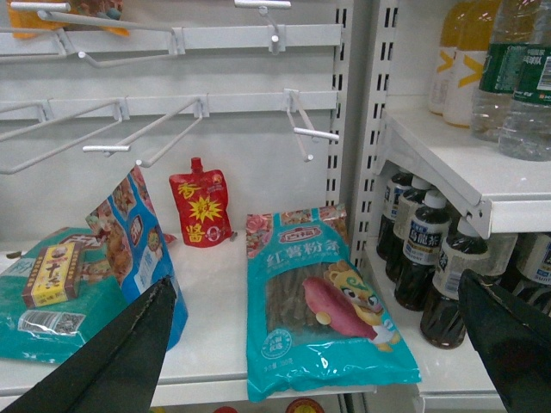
In terms of distance to the camera, between the teal sweet potato noodle bag near (318, 318) and the point at (405, 113) the larger belongs to the point at (405, 113).
In terms of distance to the camera, between the point at (50, 385) and the point at (443, 118) the larger belongs to the point at (443, 118).
In terms of distance to the camera, between the point at (476, 193) and the point at (129, 377) the larger belongs to the point at (476, 193).
In terms of distance to the camera, between the point at (152, 390) and the point at (537, 138) the larger belongs to the point at (537, 138).
The straight-line distance between the teal sweet potato noodle bag near (318, 318) and the point at (405, 113) is 38 centimeters.
Measured point to point, the point at (152, 390) and the point at (443, 118) are 57 centimeters apart.
